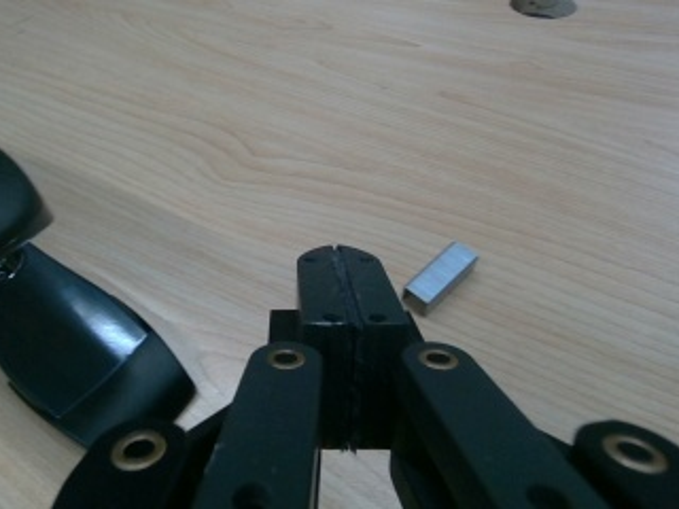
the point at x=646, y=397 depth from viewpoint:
17.4 cm
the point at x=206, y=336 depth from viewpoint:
18.6 cm
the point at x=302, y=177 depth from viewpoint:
25.0 cm
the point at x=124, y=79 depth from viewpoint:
31.9 cm
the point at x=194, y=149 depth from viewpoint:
26.6 cm
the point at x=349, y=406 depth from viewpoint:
7.9 cm
